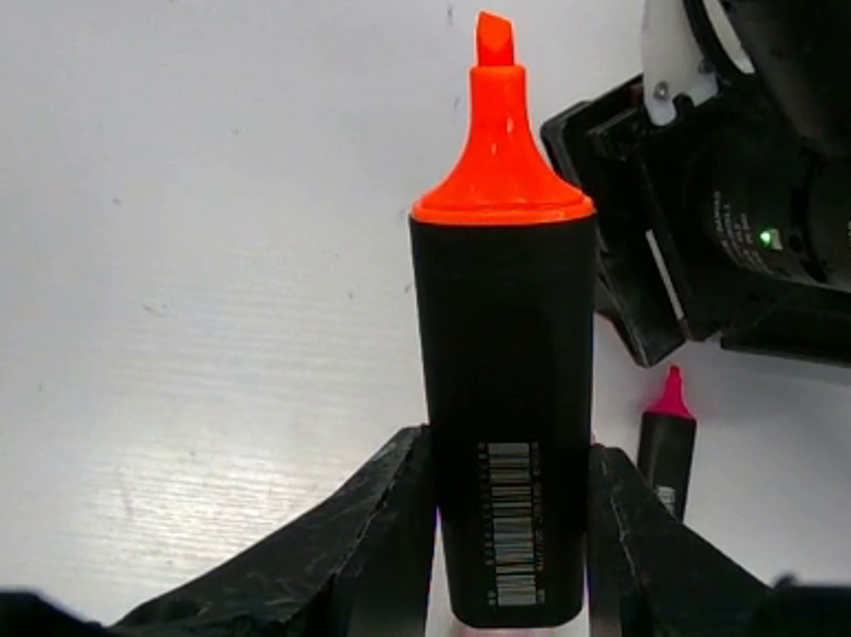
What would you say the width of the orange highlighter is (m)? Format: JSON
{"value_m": 0.026}

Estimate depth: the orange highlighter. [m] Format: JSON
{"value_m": 0.122}

